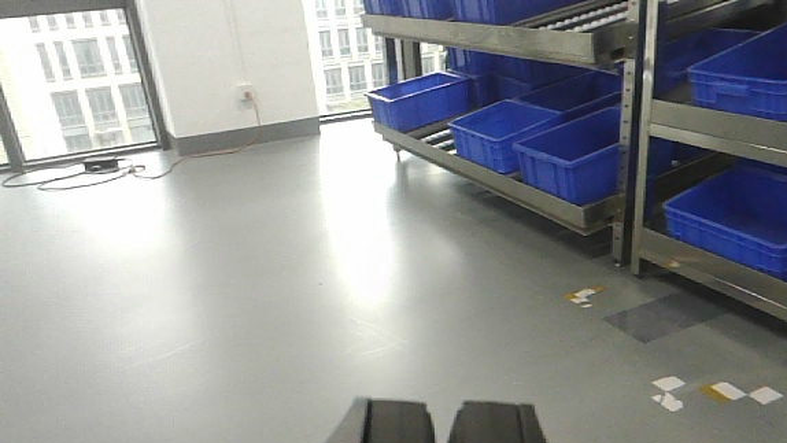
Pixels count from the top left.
Quick one: depth of the blue plastic crate at pixel (413, 103)? Round it. Tell me briefly.
Answer:
In camera coordinates, the blue plastic crate at pixel (413, 103) has a depth of 10 ft.
